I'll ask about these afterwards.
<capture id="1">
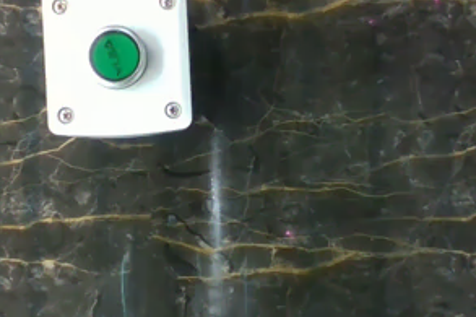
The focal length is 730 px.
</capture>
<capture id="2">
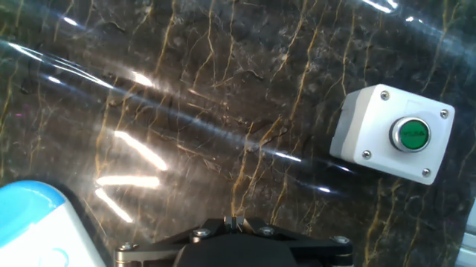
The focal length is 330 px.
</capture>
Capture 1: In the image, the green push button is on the left.
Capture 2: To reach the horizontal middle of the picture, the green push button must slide left.
